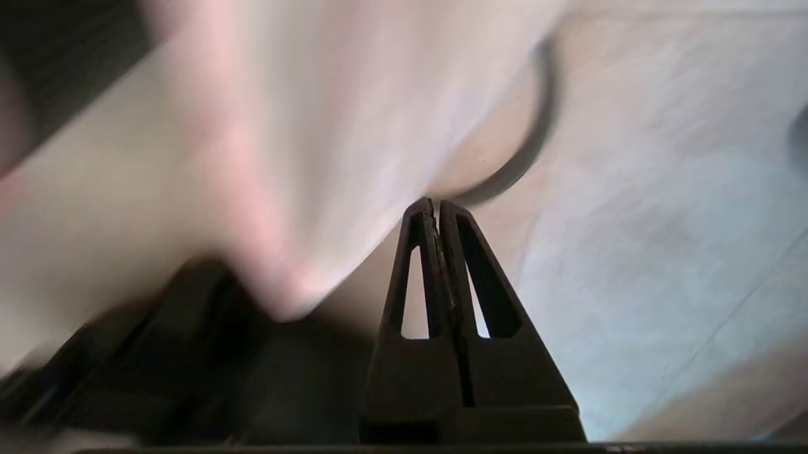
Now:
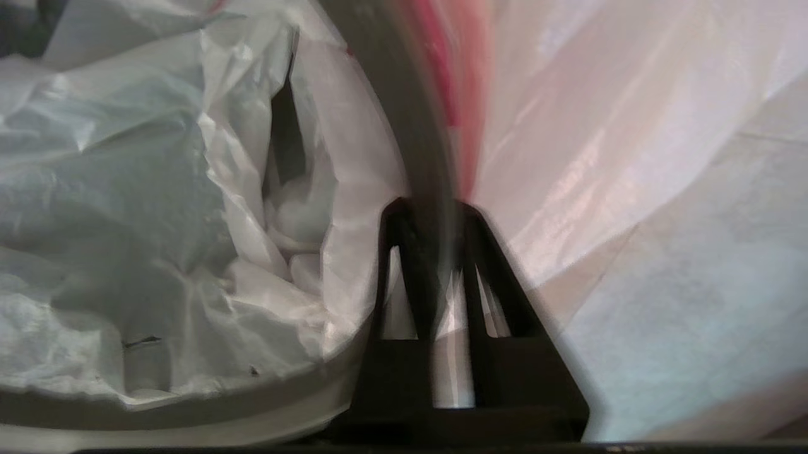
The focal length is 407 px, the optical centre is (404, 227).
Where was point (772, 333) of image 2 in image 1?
[773, 272]
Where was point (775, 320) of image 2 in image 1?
[770, 255]
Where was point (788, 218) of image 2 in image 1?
[737, 120]
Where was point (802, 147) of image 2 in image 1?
[719, 23]
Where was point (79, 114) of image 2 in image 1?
out of view
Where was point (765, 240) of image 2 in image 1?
[718, 152]
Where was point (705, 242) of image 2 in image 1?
[643, 163]
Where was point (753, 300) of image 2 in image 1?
[732, 231]
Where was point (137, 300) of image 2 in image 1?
out of view
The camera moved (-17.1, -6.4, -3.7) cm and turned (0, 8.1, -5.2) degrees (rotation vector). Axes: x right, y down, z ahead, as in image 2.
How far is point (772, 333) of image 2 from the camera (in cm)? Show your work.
In image 1: (773, 272)
Lens distortion: too large to triangulate
Estimated depth ≈ 60.0 cm
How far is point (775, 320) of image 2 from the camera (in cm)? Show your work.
In image 1: (770, 255)
Lens distortion: too large to triangulate
Estimated depth ≈ 57.9 cm
